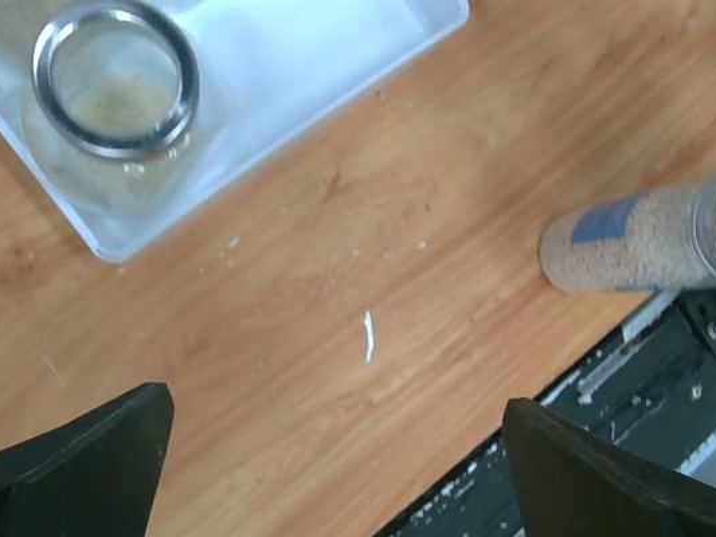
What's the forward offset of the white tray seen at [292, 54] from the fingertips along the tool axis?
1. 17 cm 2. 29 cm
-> 2.
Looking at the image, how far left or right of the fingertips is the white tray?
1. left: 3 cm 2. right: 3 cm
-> 1.
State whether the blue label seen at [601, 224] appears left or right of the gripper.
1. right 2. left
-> 1.
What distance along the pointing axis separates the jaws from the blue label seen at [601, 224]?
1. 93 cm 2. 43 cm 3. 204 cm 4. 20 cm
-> 4.
